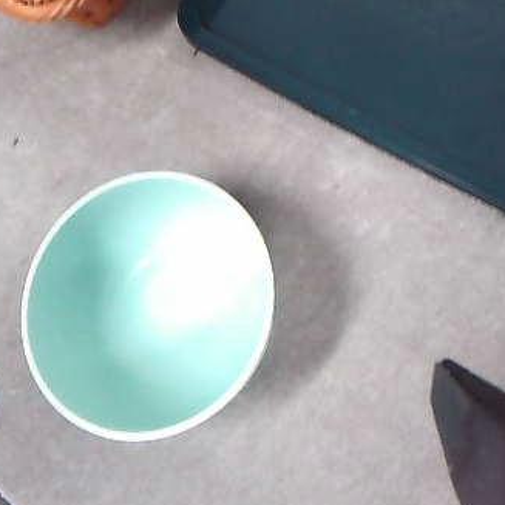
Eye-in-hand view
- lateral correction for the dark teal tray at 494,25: Right.
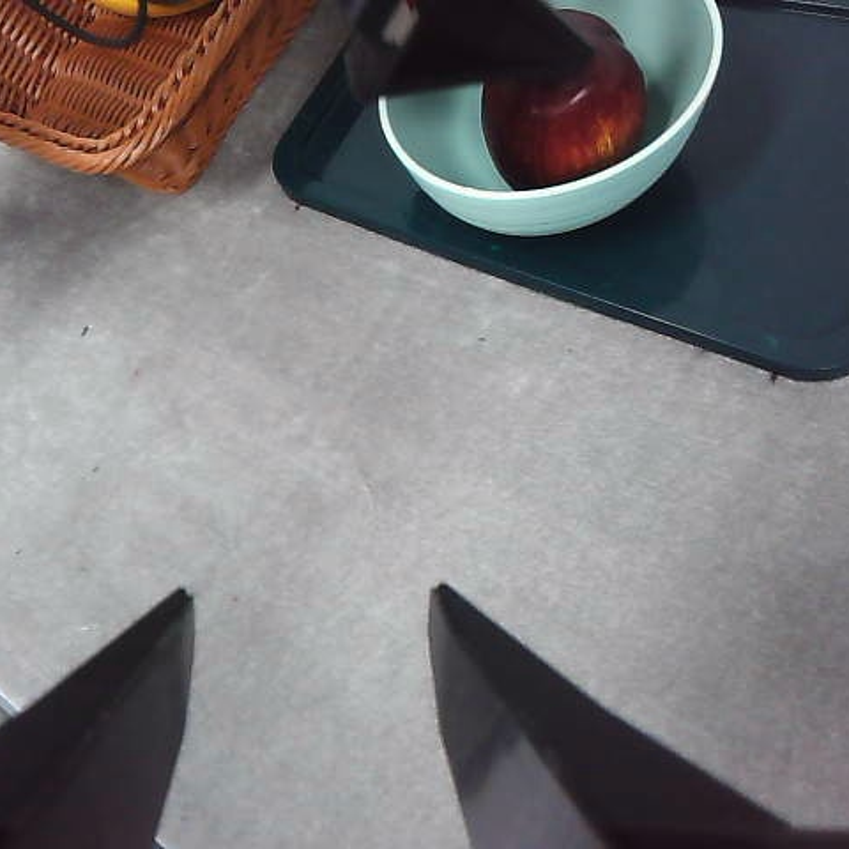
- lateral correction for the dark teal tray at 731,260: Right.
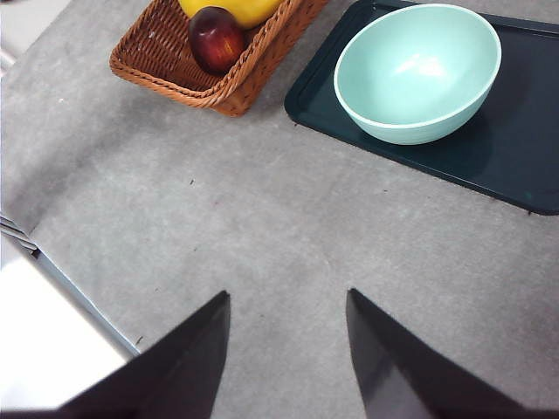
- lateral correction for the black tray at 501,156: Right.
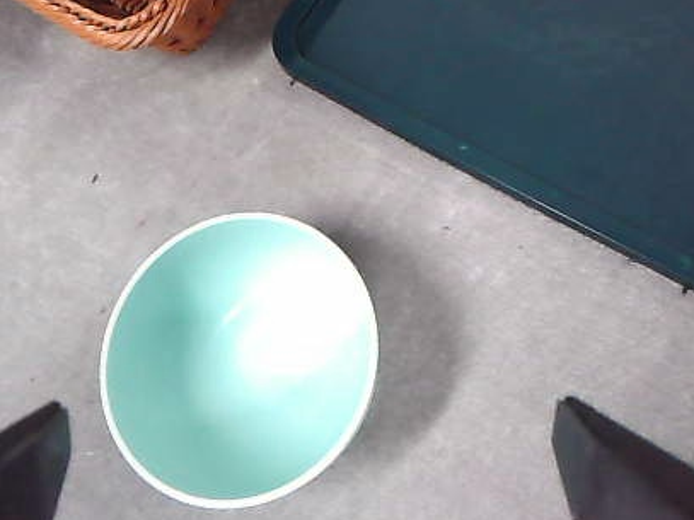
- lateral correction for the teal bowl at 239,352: Left.
